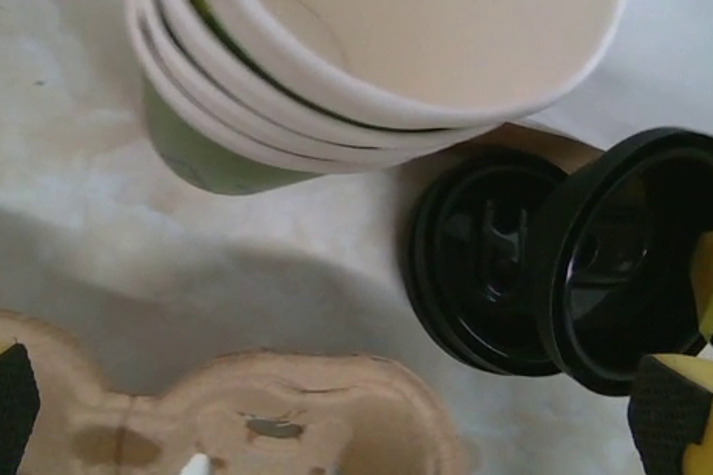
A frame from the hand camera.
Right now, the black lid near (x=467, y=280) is 6.4 in from the gripper tips.
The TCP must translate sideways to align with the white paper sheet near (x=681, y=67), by 6.6 in to the right.
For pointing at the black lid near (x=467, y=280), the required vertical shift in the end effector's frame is down.
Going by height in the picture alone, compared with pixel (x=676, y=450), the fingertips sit higher.
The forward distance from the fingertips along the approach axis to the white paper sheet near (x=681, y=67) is 8.4 in.
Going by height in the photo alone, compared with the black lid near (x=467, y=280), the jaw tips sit lower.
